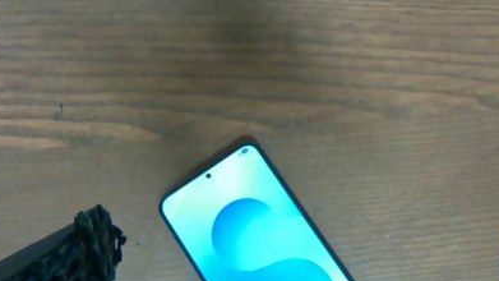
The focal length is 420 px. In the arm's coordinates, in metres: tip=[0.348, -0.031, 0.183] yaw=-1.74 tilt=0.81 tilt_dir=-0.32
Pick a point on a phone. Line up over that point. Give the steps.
Phone: pixel (272, 271)
Where the gripper would land: (263, 245)
Gap right in the image ≈ 0.006 m
Gap up in the image ≈ -0.016 m
Image right, in the arm's axes = (cos(yaw), sin(yaw)) = (cos(-1.74), sin(-1.74)) = (-0.168, -0.986)
Image up, in the arm's axes = (-sin(yaw), cos(yaw)) = (0.986, -0.168)
Move = gap right × image right + gap up × image up = 0.006 × (-0.168, -0.986) + (-0.016) × (0.986, -0.168) = (-0.017, -0.003) m
Target = tip + move = (0.348, -0.031) + (-0.017, -0.003) = (0.331, -0.034) m
Distance to move = √((-0.017)² + (-0.003)²) = 0.017 m
Lined up already (within 0.02 m)? 0.017 < 0.02, so yes
